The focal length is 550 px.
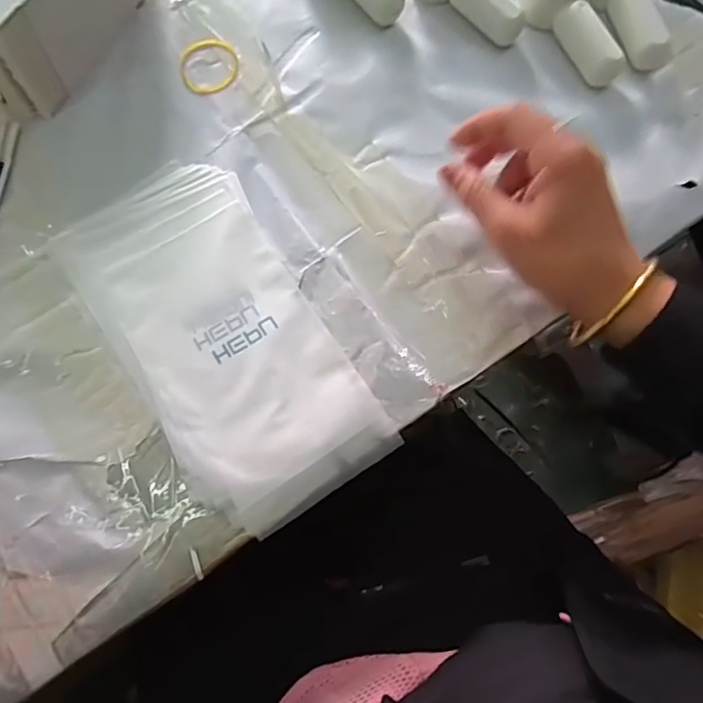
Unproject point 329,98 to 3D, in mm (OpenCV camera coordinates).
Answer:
(-17, -198, 429)

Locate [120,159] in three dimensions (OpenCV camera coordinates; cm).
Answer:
(-17.3, -14.4, 41.1)

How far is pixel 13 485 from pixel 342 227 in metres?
0.276

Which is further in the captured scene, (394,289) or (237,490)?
(394,289)

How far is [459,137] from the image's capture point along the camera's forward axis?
1.144ft

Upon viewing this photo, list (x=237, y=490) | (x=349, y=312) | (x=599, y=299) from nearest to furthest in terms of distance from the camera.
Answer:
(x=599, y=299), (x=237, y=490), (x=349, y=312)

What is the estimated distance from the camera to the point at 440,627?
526mm

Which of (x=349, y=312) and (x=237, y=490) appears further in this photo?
(x=349, y=312)

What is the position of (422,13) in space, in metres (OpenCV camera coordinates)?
(0.059, -0.281, 0.456)

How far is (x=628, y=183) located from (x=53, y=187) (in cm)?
43.0

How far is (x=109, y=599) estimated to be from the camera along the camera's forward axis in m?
0.332

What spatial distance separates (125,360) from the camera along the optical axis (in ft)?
1.210

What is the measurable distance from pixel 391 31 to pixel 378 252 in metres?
0.198

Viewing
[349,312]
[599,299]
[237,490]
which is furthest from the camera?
[349,312]

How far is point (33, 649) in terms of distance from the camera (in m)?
0.322

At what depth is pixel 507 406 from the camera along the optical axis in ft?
3.534

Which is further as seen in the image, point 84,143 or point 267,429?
point 84,143

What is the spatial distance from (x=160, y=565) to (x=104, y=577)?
0.116 ft

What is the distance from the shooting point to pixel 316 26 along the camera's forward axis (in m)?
0.445

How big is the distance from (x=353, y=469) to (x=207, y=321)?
0.141m

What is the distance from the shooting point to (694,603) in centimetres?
84.4

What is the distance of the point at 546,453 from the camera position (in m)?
1.084

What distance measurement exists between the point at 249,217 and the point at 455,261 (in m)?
0.152
